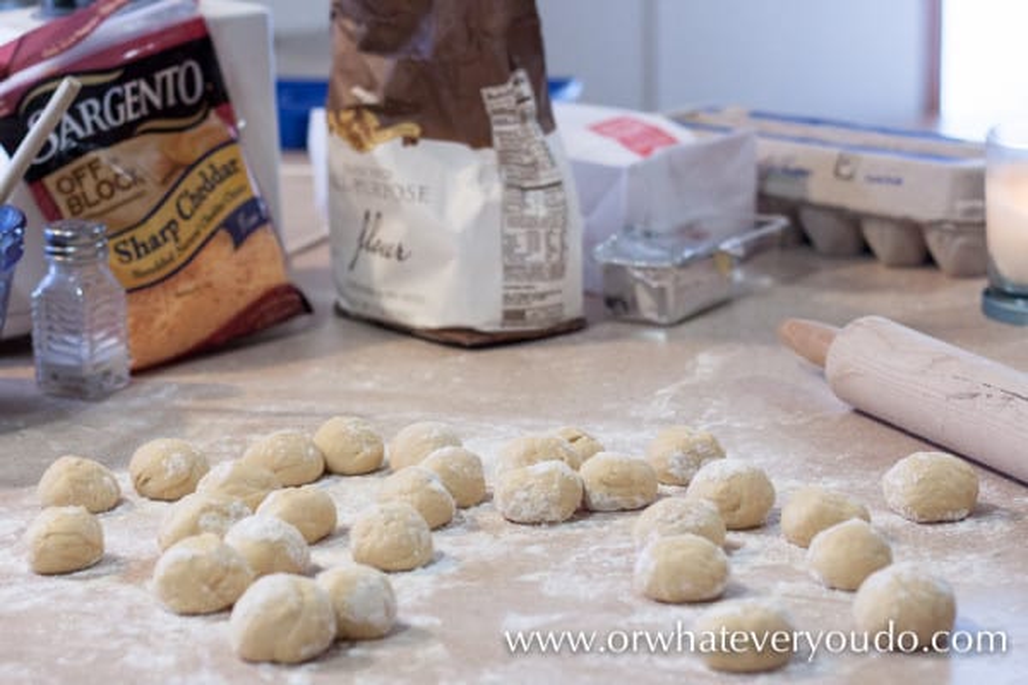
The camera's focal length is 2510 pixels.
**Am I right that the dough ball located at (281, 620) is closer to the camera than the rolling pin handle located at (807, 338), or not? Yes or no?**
yes

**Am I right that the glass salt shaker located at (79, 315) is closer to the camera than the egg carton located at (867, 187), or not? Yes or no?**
yes

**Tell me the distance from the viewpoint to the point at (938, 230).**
162.6 centimetres

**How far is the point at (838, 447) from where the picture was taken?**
134.6 centimetres

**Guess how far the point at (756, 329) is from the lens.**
154.9 centimetres

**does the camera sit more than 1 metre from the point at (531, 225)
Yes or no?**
yes

